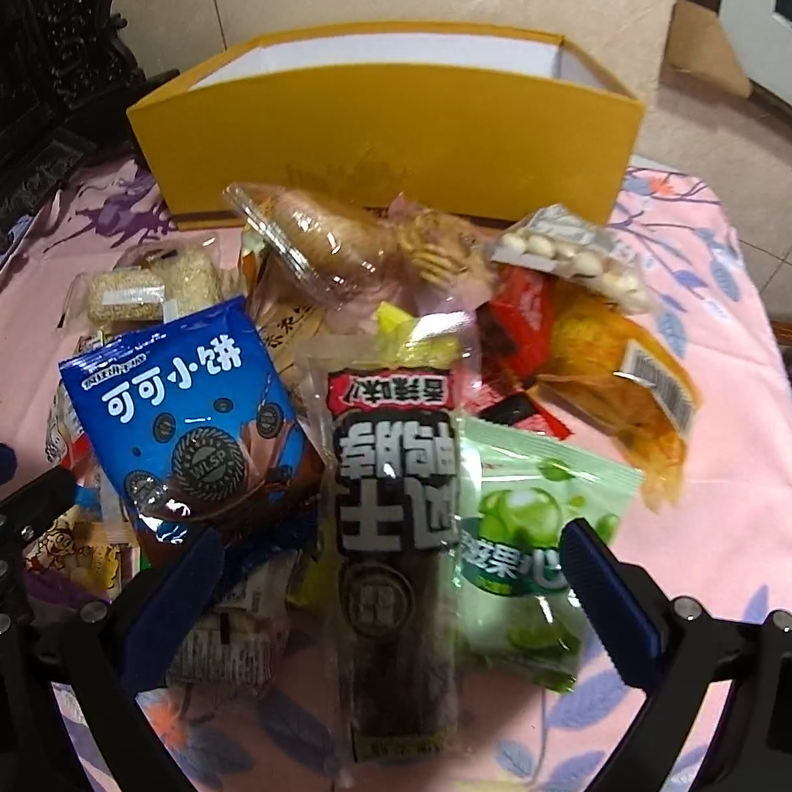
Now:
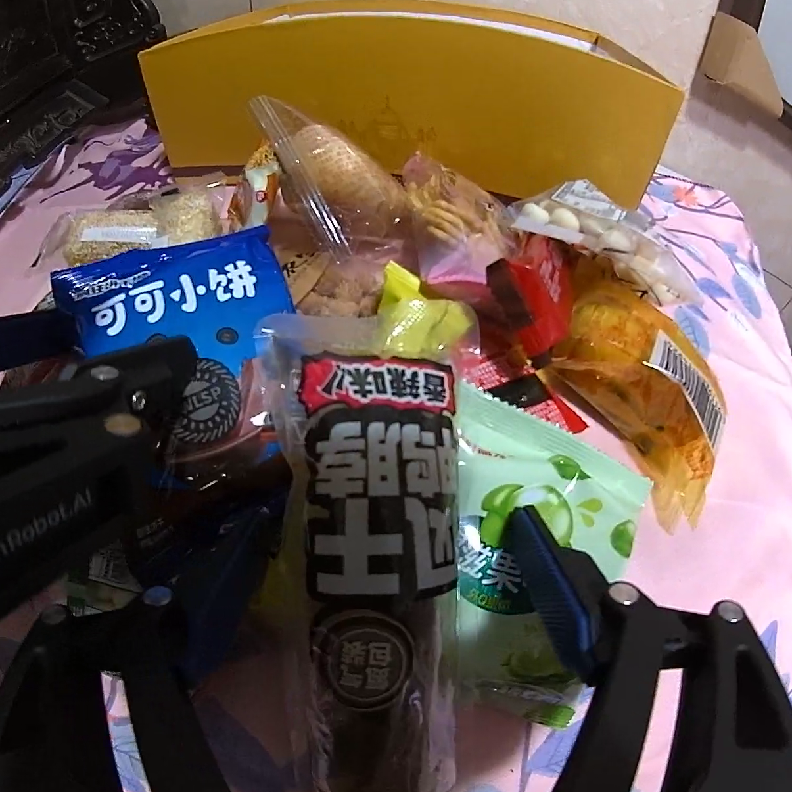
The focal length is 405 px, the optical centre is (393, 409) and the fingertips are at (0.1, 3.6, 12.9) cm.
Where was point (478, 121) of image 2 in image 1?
[455, 156]
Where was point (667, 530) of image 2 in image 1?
[653, 511]
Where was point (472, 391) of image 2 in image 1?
[468, 417]
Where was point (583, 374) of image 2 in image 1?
[567, 384]
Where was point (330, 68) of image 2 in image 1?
[311, 119]
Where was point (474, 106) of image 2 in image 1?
[449, 142]
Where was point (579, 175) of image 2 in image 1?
[552, 197]
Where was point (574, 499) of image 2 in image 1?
[562, 497]
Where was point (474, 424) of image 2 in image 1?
[470, 442]
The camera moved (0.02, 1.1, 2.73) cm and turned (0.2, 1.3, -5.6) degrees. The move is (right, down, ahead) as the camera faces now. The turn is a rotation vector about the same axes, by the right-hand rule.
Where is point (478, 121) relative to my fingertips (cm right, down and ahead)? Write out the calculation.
In image 1: (455, 156)
Lens distortion: too large to triangulate
Depth ~ 17.0 cm
Right of the camera ~ 4.5 cm
Down from the camera ~ -15.1 cm
Offset = (right, down, depth) - fingertips = (4.5, -15.1, 17.0) - (0.1, 3.6, 12.9) = (4.4, -18.7, 4.1) cm
If I closed now, would that point be between the fingertips? no
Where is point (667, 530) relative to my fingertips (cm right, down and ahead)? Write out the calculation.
In image 1: (653, 511)
Lens distortion: too large to triangulate
Depth ~ 13.6 cm
Right of the camera ~ 11.5 cm
Down from the camera ~ 5.1 cm
Offset = (right, down, depth) - fingertips = (11.5, 5.1, 13.6) - (0.1, 3.6, 12.9) = (11.4, 1.5, 0.7) cm
If I closed now, would that point be between the fingertips? no
